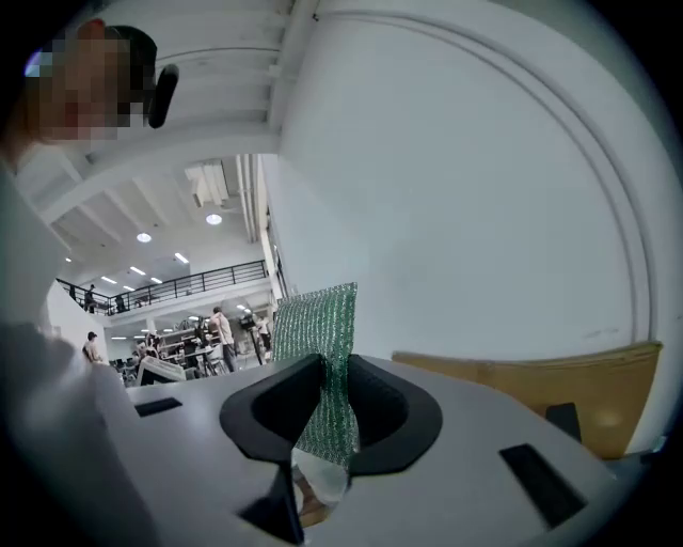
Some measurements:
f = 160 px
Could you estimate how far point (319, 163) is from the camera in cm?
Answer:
67.2 centimetres
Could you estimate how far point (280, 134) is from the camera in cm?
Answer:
109.3 centimetres
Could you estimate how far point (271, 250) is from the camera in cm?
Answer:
510.5 centimetres
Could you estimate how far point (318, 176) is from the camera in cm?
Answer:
70.8 centimetres
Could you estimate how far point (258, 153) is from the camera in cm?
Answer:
114.2 centimetres
